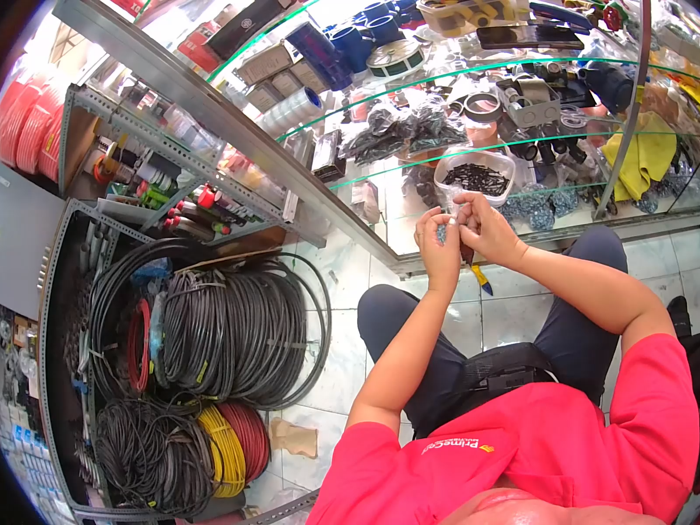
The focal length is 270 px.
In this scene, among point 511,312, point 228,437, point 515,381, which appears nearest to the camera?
point 515,381

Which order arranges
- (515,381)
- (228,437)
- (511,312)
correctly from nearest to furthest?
(515,381)
(511,312)
(228,437)

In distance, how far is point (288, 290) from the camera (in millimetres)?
1226

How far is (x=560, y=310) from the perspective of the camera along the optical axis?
34.6 centimetres

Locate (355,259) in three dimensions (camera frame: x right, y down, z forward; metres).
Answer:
(0.024, -0.013, 1.111)

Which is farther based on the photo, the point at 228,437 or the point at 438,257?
the point at 228,437

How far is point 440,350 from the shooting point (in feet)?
1.466

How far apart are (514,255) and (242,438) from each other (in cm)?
120.4

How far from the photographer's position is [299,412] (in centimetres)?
99.8

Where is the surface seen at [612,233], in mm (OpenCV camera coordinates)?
(409, -50, 269)

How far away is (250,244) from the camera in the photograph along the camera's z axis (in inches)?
53.18

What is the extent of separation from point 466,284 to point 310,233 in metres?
0.728

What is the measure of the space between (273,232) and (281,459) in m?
1.104

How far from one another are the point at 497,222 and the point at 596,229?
0.185 metres

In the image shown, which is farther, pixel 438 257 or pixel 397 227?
pixel 397 227

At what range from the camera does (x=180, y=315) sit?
79.5 cm

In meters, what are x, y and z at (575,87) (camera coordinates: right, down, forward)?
(0.502, -0.414, 0.349)

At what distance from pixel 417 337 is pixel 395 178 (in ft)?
2.273

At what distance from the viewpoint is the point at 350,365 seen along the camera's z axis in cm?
96.4

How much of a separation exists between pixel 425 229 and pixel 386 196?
1.806 ft

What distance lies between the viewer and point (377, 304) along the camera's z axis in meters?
0.474

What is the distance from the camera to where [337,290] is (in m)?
1.113
